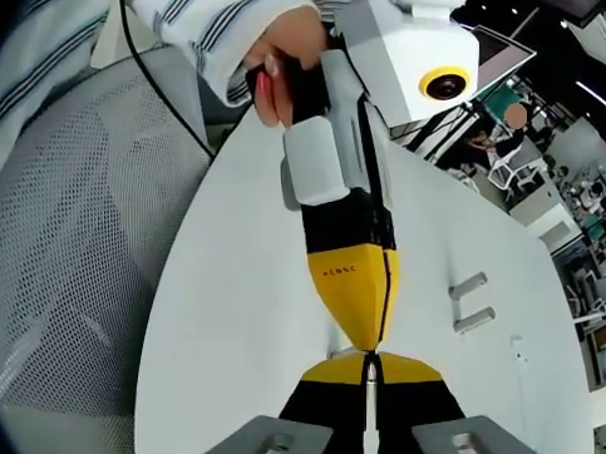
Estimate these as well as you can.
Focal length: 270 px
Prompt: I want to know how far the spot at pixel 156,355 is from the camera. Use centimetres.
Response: 18.9 centimetres

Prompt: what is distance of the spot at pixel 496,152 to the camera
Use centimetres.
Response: 186.7 centimetres

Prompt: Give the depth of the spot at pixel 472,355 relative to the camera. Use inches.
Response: 12.2 inches

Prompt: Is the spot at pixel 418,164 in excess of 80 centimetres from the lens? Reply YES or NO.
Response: NO

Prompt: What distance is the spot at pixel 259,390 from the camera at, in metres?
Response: 0.205 metres

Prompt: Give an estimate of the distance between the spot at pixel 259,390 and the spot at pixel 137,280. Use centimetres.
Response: 16.0 centimetres

